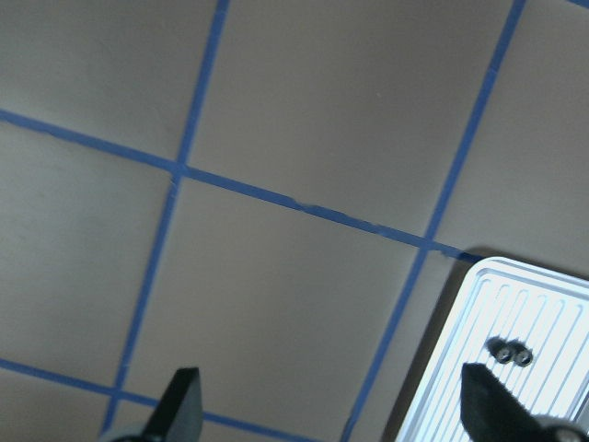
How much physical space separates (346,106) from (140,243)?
0.744 ft

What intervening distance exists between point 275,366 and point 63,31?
1.183 feet

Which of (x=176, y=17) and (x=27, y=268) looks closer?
(x=176, y=17)

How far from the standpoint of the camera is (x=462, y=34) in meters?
0.37

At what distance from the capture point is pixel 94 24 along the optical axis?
0.35 m

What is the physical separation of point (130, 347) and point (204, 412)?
103 millimetres

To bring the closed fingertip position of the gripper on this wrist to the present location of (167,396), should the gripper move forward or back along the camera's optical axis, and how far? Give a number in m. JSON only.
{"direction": "back", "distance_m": 0.036}

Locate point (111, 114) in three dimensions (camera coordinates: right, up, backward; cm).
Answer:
(-16.0, 9.2, -37.2)

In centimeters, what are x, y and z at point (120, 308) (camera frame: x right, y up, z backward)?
(-17.1, -8.5, -41.5)

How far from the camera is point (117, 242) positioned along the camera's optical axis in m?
0.40

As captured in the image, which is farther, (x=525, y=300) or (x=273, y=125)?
(x=525, y=300)

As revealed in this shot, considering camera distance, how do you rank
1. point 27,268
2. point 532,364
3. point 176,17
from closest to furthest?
1. point 176,17
2. point 27,268
3. point 532,364

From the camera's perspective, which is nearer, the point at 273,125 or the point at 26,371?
the point at 273,125

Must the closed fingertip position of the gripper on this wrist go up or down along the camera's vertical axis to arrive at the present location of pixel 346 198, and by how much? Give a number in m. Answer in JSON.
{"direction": "up", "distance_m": 0.079}

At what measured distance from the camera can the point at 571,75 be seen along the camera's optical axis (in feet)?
1.23

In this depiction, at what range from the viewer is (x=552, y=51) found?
371mm

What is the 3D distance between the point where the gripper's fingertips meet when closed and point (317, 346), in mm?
280

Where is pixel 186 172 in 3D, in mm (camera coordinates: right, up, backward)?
(-99, 44, -386)

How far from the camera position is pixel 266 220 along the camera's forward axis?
0.40 m

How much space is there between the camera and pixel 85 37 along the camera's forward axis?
357 millimetres

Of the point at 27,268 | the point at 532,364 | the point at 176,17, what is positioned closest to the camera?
the point at 176,17

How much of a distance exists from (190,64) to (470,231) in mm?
296

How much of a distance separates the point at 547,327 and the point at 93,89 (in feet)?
1.59

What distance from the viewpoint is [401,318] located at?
0.43 metres

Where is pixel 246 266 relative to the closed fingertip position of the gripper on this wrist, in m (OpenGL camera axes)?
(-0.060, 0.014, -0.248)

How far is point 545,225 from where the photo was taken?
1.339 ft

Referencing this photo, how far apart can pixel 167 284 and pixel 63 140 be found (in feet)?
0.52
